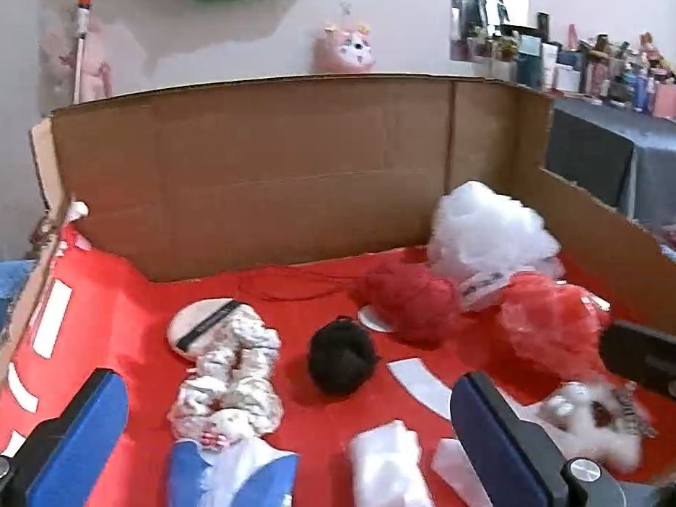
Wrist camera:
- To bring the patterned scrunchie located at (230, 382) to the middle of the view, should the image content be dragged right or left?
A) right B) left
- A
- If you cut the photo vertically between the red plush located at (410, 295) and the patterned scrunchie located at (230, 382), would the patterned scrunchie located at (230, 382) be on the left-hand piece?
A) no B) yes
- B
